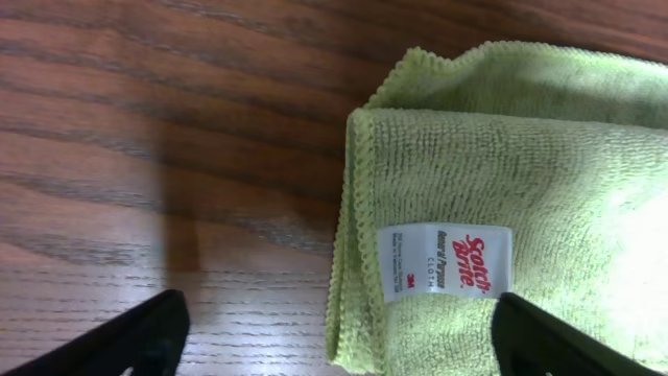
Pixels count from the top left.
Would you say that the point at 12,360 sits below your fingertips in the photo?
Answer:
yes
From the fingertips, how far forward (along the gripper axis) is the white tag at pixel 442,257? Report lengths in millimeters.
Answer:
10 mm
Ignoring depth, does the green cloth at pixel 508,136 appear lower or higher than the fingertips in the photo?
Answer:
higher
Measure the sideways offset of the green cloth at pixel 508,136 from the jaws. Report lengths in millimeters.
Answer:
right 49 mm
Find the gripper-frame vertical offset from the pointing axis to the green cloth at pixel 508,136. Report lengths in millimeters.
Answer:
up 44 mm
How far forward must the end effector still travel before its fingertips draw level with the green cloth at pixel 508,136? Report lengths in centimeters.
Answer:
2.1 cm
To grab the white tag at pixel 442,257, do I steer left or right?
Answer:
right
